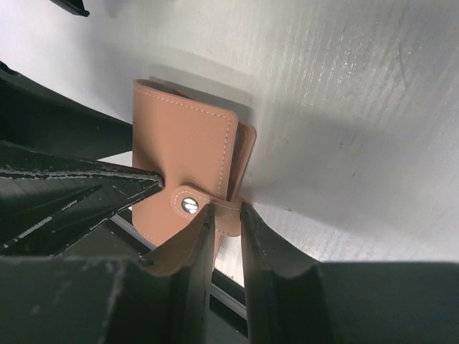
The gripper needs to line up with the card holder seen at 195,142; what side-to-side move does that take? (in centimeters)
Left 1.6 centimeters
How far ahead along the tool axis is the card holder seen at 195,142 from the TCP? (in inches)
0.9 inches
